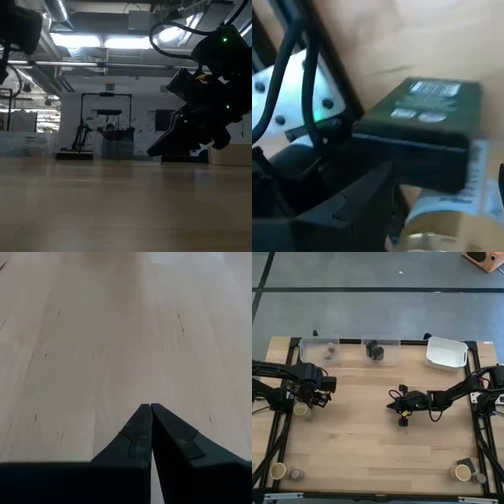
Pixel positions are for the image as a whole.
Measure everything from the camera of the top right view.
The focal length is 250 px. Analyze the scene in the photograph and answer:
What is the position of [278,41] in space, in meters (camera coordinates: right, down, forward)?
(-0.081, -0.070, 0.225)

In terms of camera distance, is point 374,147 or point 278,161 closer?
point 374,147

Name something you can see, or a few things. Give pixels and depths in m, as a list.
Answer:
- tan cylinder [437, 241]: 0.097 m
- dark block [423, 128]: 0.112 m

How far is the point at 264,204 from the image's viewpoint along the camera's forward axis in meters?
0.12

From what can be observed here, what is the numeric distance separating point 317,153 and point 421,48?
108mm

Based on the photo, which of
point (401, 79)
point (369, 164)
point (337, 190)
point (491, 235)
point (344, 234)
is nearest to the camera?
point (344, 234)

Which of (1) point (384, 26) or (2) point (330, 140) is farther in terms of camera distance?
(2) point (330, 140)

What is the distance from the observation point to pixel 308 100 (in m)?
0.19

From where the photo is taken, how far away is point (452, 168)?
0.357ft

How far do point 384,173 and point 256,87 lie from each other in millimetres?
173

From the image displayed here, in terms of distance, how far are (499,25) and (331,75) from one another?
0.12 m

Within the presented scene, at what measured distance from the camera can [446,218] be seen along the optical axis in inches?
4.20

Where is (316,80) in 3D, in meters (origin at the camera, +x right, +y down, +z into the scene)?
(-0.044, -0.033, 0.197)

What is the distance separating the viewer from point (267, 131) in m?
0.24

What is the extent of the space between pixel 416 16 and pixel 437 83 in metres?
0.05

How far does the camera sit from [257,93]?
0.23 meters

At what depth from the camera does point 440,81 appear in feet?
0.58

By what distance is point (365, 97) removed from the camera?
0.22m
